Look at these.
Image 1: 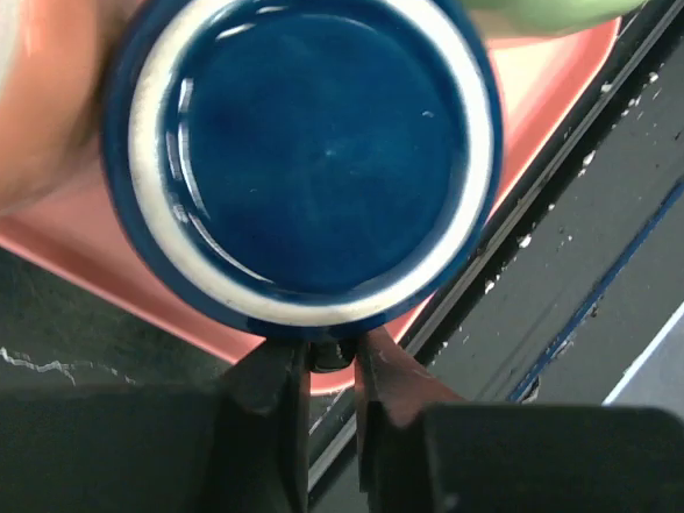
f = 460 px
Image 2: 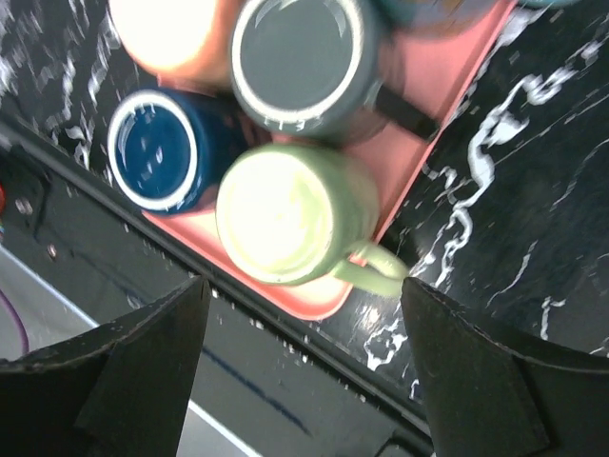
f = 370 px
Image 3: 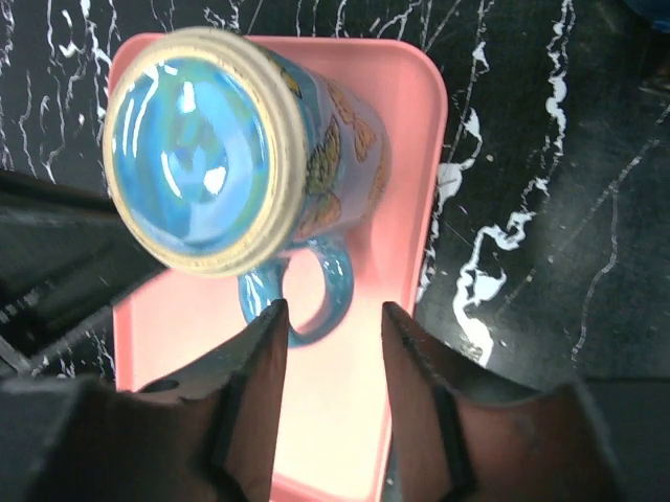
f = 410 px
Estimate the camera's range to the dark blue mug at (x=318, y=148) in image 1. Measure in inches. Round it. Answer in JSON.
{"result_in": 3}
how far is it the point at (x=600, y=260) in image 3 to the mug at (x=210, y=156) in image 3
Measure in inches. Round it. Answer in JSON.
{"result_in": 7}
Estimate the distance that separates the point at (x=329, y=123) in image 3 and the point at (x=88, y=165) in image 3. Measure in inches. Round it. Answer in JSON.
{"result_in": 10}
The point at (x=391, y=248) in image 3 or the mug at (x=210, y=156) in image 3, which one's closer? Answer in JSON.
{"result": "mug at (x=210, y=156) in image 3"}
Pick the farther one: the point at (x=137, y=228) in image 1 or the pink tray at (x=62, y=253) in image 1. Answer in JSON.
{"result": "pink tray at (x=62, y=253) in image 1"}
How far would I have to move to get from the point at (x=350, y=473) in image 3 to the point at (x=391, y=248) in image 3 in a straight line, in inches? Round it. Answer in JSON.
{"result_in": 6}
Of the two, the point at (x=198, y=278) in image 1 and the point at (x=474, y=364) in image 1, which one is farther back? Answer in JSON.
{"result": "point at (x=474, y=364) in image 1"}
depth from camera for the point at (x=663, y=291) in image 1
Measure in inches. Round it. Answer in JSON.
{"result_in": 10}
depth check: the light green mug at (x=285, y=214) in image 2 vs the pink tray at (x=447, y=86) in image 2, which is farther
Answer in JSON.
{"result": "pink tray"}
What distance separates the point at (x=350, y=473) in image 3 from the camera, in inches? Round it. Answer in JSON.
{"result_in": 11}
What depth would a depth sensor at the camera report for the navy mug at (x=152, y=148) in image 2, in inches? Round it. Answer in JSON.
{"result_in": 9}
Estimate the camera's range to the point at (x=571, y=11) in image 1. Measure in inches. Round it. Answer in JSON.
{"result_in": 4}
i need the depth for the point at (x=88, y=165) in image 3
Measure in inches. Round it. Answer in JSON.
{"result_in": 12}
